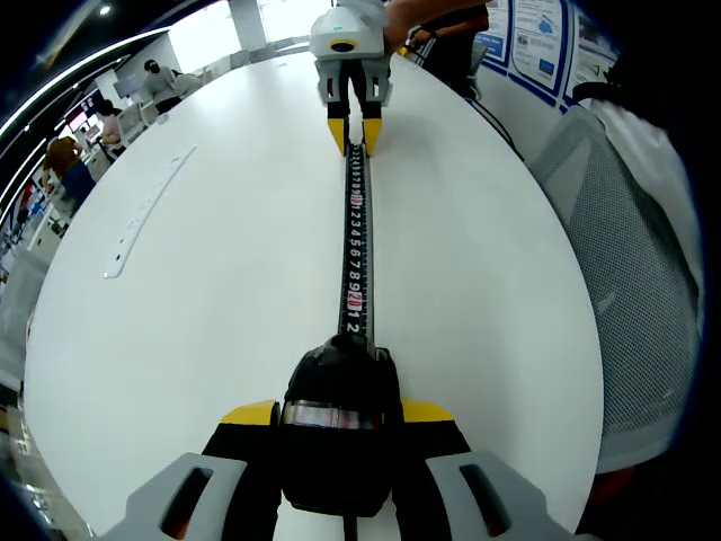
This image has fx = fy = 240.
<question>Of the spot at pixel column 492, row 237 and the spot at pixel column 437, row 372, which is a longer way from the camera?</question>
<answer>Looks like the spot at pixel column 492, row 237.</answer>
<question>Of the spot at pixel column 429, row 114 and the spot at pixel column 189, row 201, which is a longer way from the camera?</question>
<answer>Looks like the spot at pixel column 429, row 114.</answer>
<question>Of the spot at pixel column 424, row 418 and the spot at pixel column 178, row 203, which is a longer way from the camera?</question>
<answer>Looks like the spot at pixel column 178, row 203.</answer>
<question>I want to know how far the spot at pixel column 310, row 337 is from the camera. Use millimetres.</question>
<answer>166 millimeters.</answer>
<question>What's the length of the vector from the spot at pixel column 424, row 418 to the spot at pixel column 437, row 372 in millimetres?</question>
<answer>77 millimeters or so.</answer>
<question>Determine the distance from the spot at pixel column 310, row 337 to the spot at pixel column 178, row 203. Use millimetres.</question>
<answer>Roughly 271 millimeters.</answer>
